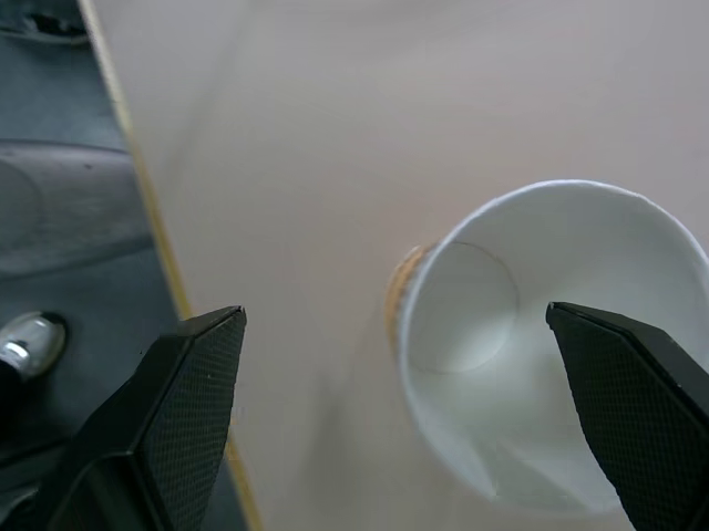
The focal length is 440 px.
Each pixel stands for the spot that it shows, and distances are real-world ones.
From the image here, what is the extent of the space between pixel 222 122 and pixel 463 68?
10.4 cm

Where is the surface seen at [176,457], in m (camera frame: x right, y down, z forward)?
(-0.026, 0.029, 0.065)

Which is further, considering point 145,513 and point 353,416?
point 353,416

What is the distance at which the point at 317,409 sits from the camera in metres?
0.180

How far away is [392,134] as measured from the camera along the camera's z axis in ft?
0.602

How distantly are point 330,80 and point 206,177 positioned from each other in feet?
0.213

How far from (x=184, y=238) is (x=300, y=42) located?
9.3 cm

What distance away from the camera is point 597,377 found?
8.4 cm

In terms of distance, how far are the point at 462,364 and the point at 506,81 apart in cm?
12.3

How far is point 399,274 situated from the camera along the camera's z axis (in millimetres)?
180

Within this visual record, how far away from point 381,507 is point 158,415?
5.98 inches

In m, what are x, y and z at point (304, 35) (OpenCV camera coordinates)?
(-0.018, -0.094, 0.178)

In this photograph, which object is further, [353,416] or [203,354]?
[353,416]

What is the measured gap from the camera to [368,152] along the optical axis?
183mm

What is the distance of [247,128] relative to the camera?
0.177m

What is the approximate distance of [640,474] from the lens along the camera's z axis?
7.1 centimetres

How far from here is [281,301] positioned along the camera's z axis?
0.588 feet

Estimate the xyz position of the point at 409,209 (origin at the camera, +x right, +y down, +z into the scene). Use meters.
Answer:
(0.026, -0.024, 0.184)

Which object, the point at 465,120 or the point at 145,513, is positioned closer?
the point at 145,513

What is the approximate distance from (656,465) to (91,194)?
0.318 m

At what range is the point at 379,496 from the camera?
183 millimetres
